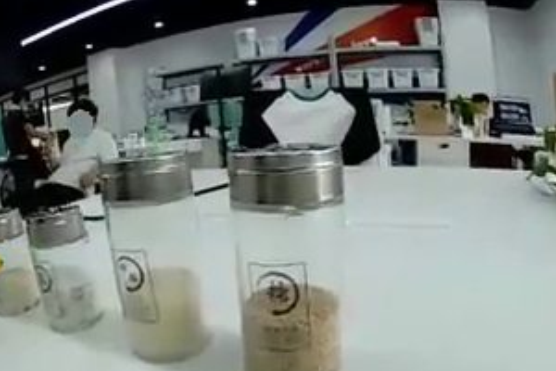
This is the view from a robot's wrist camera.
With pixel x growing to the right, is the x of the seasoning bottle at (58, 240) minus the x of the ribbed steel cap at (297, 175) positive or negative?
Negative
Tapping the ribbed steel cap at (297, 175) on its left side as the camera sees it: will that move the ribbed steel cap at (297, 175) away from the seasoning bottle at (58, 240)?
Yes
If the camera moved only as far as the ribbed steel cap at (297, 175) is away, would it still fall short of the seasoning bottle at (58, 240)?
Yes
